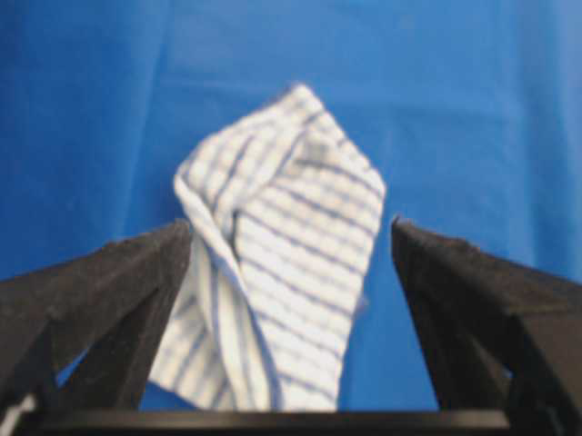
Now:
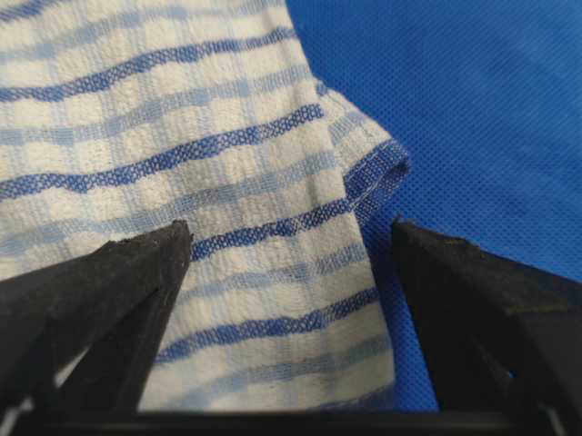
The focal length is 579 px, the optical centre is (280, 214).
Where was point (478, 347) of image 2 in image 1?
on the gripper
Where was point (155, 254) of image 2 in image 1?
on the gripper
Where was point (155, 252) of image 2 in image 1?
on the gripper
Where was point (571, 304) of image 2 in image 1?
on the gripper
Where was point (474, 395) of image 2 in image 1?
on the gripper
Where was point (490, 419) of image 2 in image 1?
on the gripper
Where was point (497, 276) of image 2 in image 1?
on the gripper
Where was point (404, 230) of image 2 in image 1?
on the gripper
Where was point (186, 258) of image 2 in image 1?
on the gripper
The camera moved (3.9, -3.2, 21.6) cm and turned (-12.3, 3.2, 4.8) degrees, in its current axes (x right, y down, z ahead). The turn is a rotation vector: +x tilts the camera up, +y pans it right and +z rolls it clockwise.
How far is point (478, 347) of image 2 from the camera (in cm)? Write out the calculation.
Match in image 1: it moves with the camera, so can't triangulate
Depth ≈ 12.9 cm
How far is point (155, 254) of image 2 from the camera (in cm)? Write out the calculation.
Match in image 1: it moves with the camera, so can't triangulate
Depth ≈ 13.4 cm
